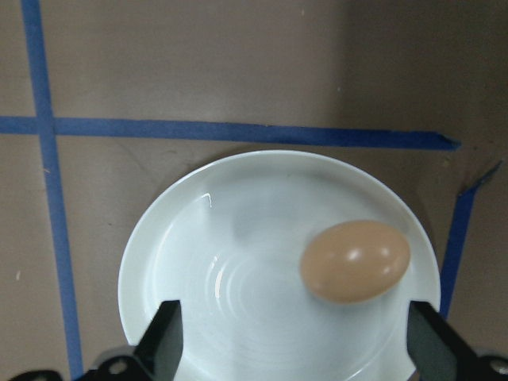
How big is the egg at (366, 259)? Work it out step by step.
True span ~ 6.3 cm
Edge pixels: (300, 270), (411, 252)
Span in the image = sqrt((411 - 300)**2 + (270 - 252)**2) = 112 px
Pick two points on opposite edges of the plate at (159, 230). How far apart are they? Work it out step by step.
True span ~ 17.9 cm
Edge pixels: (121, 265), (436, 265)
Span in the image = 436 - 121 = 315 px
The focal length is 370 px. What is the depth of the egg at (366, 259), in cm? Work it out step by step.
Distance from the camera = focal length * true span / span in the image = 370 * 6.3 / 112 = 20.8 cm
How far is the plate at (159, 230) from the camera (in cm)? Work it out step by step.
Distance from the camera = focal length * true span / span in the image = 370 * 17.9 / 315 = 21.0 cm
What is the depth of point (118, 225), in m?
0.224
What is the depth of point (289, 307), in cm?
22.8
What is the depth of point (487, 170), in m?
0.206
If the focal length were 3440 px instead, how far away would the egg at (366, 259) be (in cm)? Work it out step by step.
Distance from the camera = focal length * true span / span in the image = 3440 * 6.3 / 112 = 193.5 cm
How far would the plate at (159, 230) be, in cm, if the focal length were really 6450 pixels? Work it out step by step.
Distance from the camera = focal length * true span / span in the image = 6450 * 17.9 / 315 = 366.5 cm
